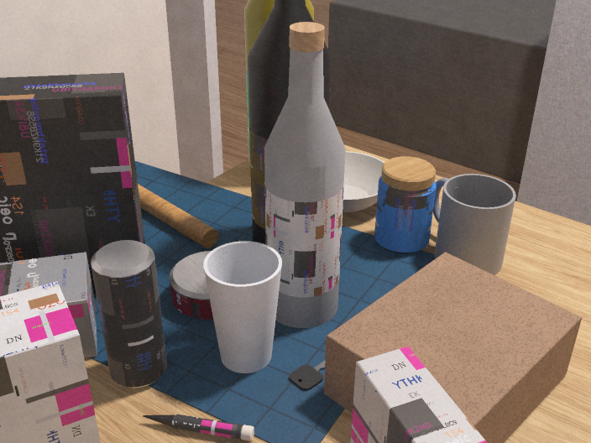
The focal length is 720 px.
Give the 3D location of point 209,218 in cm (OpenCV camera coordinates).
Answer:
(-11.0, -0.4, 92.4)

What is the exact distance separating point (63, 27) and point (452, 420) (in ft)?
2.955

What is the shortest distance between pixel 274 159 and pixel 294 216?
5.7 centimetres

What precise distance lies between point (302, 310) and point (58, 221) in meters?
0.263

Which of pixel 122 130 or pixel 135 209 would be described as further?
pixel 135 209

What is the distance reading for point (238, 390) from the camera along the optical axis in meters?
0.670

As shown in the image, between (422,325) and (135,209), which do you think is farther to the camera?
(135,209)

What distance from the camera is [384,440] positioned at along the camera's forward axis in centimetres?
44.7

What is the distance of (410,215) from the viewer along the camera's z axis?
2.706 feet

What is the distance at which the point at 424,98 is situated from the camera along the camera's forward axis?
2427mm

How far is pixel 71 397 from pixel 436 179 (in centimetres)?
68.6

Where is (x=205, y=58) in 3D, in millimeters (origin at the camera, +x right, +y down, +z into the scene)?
(-247, -446, 1983)

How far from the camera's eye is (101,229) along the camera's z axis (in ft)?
2.459

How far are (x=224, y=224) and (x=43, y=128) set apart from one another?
288mm

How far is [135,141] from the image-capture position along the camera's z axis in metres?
1.289

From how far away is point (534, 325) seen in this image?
25.23 inches

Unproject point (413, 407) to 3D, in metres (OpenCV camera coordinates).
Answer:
(0.070, 0.110, 0.429)

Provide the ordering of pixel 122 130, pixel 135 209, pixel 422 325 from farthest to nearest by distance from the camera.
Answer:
pixel 135 209 → pixel 122 130 → pixel 422 325

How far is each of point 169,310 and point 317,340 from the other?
16.3 centimetres

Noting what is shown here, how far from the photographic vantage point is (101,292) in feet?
2.018

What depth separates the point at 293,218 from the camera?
67.6cm

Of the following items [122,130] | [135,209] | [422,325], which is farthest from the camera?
[135,209]
